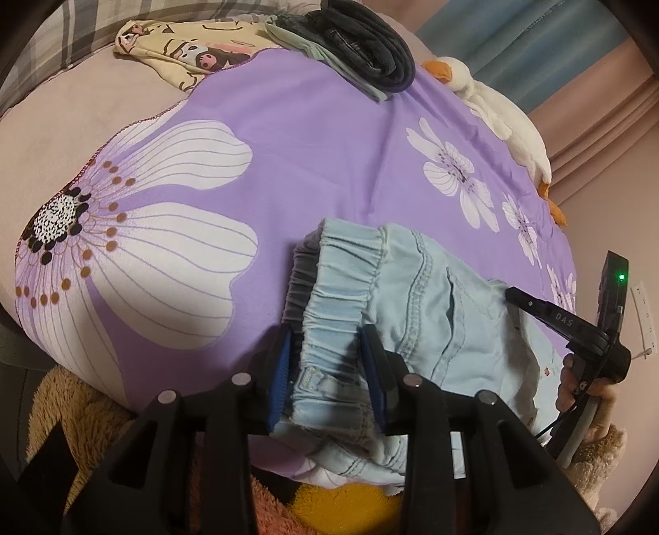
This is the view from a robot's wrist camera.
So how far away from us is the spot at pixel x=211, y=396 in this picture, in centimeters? 6.9
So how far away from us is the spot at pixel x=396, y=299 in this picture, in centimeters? 12.7
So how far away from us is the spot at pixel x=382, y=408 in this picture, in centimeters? 6.9
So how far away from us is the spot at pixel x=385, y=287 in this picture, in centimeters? 12.6
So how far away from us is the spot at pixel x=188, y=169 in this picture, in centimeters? 12.2
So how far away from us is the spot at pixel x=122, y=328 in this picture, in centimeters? 8.1
